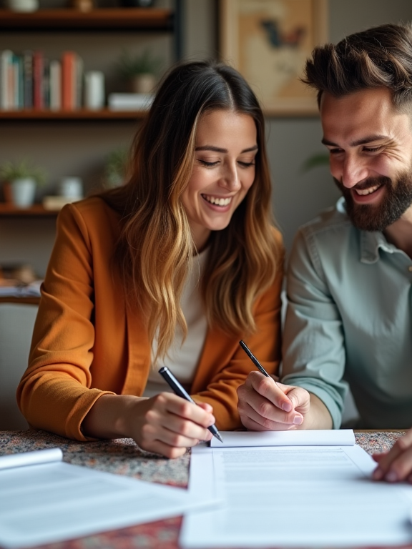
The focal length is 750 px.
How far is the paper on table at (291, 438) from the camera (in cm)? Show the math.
Endpoints: (210, 440), (355, 437)
Physical size ≈ 22.0 cm
Apparent size = √((355 − 210)² + (440 − 437)²) = 145 px
Distance from the camera = focal length × physical size ÷ apparent size = 750 × 22.0 ÷ 145 = 113.8 cm
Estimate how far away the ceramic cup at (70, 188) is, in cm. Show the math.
Endpoints: (58, 189), (82, 189)
Physical size ≈ 11.3 cm
Apparent size = 82 − 58 = 24 px
Distance from the camera = focal length × physical size ÷ apparent size = 750 × 11.3 ÷ 24 = 353.1 cm
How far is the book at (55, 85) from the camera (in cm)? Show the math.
Endpoints: (55, 60), (55, 110)
Physical size ≈ 23.3 cm
Apparent size = 110 − 60 = 50 px
Distance from the camera = focal length × physical size ÷ apparent size = 750 × 23.3 ÷ 50 = 349.5 cm
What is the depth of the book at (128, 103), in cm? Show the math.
Endpoints: (107, 101), (152, 101)
Physical size ≈ 20.8 cm
Apparent size = 152 − 107 = 45 px
Distance from the camera = focal length × physical size ÷ apparent size = 750 × 20.8 ÷ 45 = 346.7 cm
